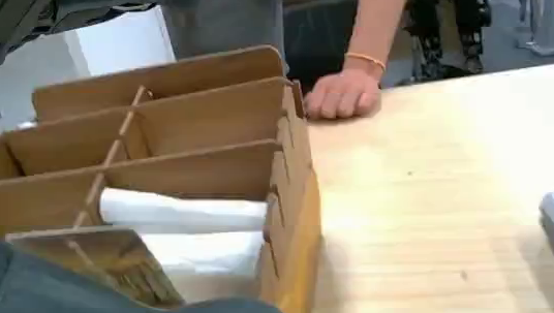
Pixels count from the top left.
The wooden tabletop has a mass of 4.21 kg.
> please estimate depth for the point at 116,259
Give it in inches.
The camera is 5.8 inches from the point at 116,259.
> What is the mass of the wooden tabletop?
4.21 kg
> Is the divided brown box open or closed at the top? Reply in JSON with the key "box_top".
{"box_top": "open"}
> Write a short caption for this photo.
Divided brown box on a wooden table
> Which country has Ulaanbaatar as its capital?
Ulaanbaatar is the capital of Mongolia.
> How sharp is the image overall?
Somewhat soft and blurry
